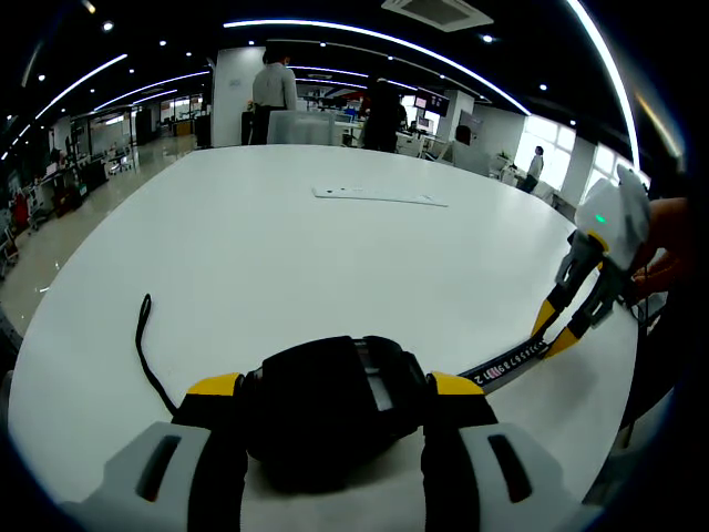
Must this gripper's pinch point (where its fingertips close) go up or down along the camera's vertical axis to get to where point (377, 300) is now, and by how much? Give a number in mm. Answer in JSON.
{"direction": "up", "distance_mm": 30}

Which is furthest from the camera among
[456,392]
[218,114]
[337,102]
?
[337,102]

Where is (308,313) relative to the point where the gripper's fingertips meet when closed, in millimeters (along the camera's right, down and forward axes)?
(-34, -23, 79)

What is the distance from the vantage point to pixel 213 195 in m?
0.364

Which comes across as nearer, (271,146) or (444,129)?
(271,146)

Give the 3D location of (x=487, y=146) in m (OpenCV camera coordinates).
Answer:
(4.048, -3.486, 4.972)

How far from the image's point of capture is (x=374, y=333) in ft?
0.615

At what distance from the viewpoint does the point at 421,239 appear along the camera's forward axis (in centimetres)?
32.8

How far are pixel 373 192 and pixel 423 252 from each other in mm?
214

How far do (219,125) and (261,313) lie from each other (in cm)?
555.6

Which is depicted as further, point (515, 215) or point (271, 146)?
point (271, 146)

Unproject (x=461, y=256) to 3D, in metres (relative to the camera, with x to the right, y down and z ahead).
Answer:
(0.170, -0.020, 0.309)

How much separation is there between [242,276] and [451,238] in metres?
0.311

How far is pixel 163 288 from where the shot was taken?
182 mm

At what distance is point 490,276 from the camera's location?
28.1 cm

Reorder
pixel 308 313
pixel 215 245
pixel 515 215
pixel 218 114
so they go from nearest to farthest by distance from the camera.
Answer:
1. pixel 308 313
2. pixel 215 245
3. pixel 515 215
4. pixel 218 114

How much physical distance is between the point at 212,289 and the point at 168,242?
12.7 cm

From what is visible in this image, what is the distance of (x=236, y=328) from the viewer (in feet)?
0.554

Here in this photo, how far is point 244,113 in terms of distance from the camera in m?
3.678

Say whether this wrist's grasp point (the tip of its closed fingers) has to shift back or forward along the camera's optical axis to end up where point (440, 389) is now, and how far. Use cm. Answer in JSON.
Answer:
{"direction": "back", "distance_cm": 2.9}

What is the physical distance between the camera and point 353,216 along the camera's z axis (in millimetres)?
353

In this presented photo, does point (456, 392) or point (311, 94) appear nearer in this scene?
point (456, 392)

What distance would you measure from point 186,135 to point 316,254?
19.587 feet

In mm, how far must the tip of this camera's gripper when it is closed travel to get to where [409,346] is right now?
81

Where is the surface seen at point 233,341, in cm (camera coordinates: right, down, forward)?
(-8.5, 5.5, 15.9)

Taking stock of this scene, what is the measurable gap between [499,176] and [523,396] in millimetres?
4928

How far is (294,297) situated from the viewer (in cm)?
20.6
